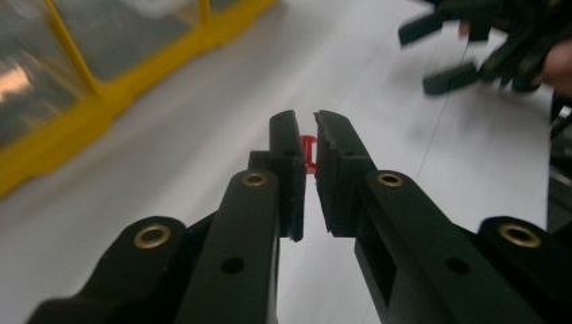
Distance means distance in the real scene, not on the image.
Question: Please give distance of the spot at pixel (178, 108) from the spot at pixel (111, 110).
Answer: About 5.0 centimetres

Question: camera to the spot at pixel (528, 185) distance pls
Answer: About 26.3 centimetres

Question: Please give distance of the spot at pixel (528, 185) from the spot at pixel (16, 169).
Answer: About 39.6 centimetres

Question: Give an estimate of the distance between the spot at pixel (313, 215) and the spot at pixel (198, 211).
Answer: About 8.2 centimetres

Question: Depth to the spot at pixel (16, 169), please.
Answer: About 18.0 centimetres

Question: Which sits further from the lens, the spot at pixel (178, 108) or the spot at pixel (198, 211)?
Answer: The spot at pixel (178, 108)

